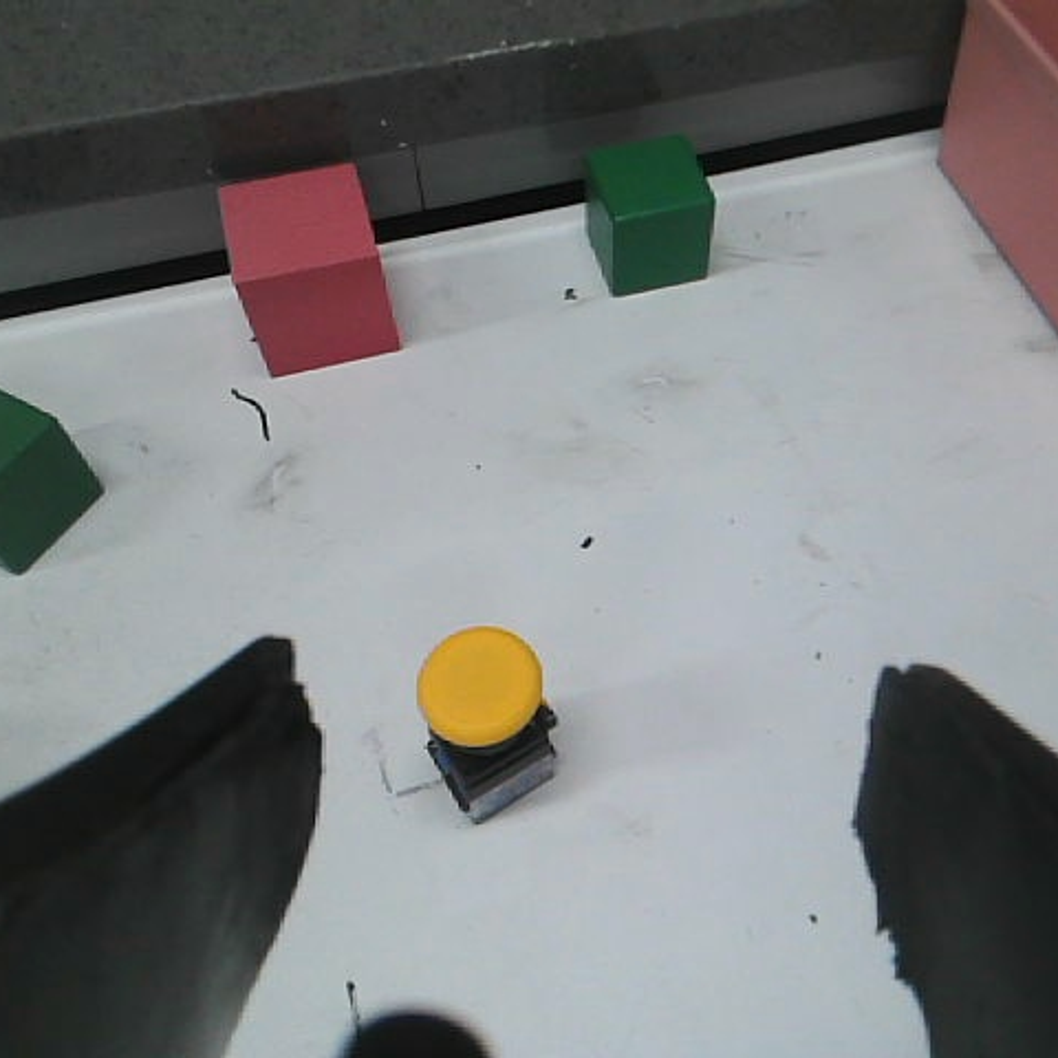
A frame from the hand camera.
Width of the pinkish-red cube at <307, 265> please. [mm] 58 mm
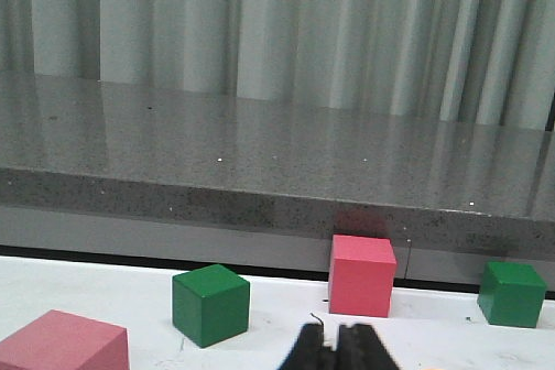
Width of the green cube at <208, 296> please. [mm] 64 mm
